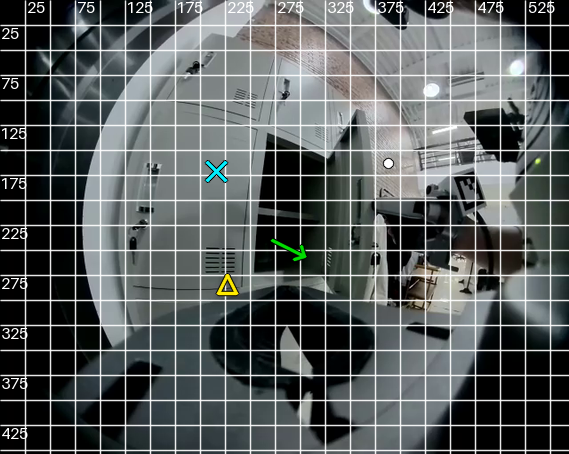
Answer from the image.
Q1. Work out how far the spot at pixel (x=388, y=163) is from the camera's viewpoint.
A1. 1828mm

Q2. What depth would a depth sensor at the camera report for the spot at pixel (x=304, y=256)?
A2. 537mm

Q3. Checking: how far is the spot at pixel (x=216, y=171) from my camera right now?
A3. 273mm

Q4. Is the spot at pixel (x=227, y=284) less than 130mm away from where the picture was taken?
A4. nope

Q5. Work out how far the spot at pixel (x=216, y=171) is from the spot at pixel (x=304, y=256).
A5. 433mm

